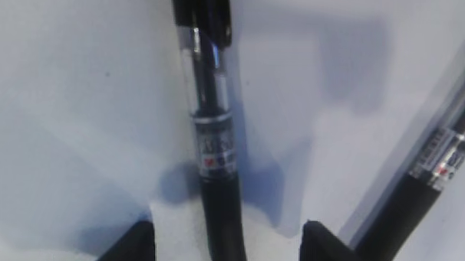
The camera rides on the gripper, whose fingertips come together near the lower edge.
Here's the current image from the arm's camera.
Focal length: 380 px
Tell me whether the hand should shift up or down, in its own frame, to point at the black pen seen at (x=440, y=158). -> Up.
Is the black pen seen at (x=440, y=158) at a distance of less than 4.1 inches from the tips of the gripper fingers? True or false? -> True.
